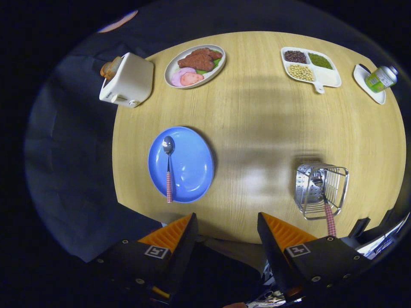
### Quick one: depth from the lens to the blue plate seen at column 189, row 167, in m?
Roughly 0.353 m

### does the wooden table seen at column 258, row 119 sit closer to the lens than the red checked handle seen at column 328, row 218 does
No

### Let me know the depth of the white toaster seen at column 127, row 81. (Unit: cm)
Roughly 32.1 cm

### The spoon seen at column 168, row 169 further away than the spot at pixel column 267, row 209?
Yes

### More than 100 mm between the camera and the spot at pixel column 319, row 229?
Yes

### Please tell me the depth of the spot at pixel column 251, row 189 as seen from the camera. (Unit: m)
Roughly 0.297 m

